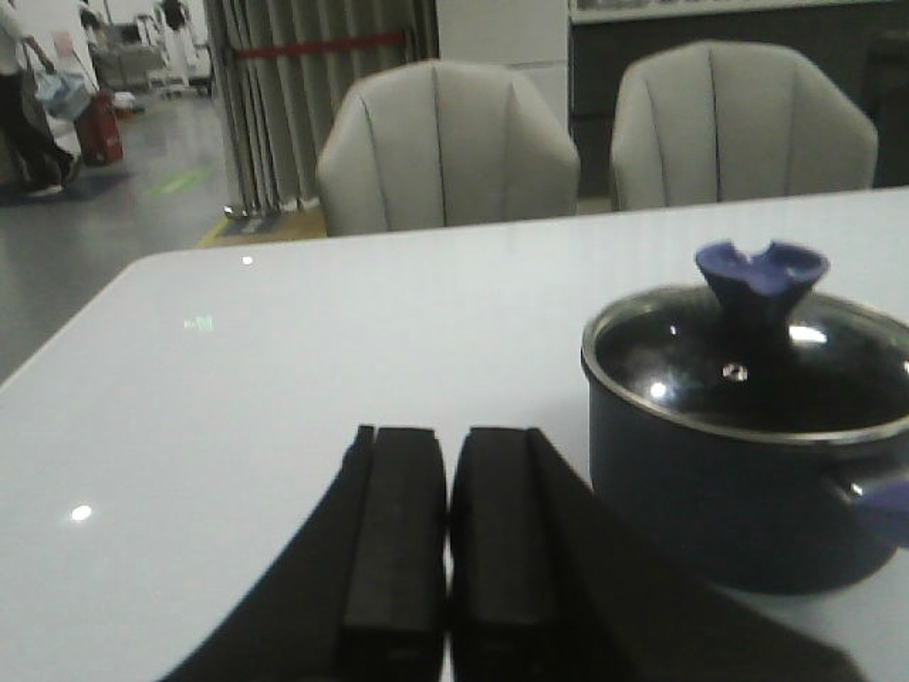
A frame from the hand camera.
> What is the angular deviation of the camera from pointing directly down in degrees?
64°.
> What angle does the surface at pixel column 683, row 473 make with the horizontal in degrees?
85°.
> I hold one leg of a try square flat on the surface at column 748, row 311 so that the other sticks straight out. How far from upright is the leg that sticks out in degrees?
65°.
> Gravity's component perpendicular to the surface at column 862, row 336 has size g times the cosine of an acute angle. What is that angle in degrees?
9°.
